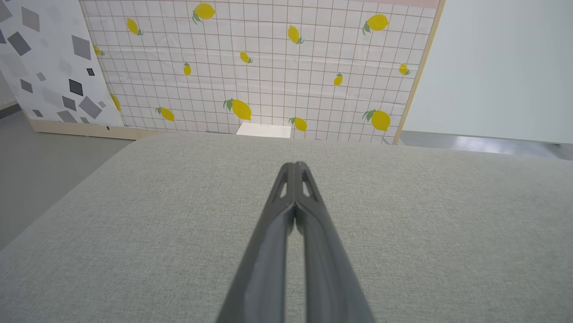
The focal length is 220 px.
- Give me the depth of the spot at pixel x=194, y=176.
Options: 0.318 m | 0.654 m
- 0.318 m
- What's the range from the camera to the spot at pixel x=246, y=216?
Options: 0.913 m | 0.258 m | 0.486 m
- 0.258 m
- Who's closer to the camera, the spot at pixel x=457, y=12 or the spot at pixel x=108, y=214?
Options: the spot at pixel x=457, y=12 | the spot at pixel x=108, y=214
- the spot at pixel x=108, y=214
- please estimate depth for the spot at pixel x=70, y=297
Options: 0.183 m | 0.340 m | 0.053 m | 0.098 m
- 0.183 m
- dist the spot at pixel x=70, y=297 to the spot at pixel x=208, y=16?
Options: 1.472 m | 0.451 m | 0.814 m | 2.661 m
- 0.814 m
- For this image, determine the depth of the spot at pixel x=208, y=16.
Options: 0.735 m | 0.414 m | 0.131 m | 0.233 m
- 0.735 m
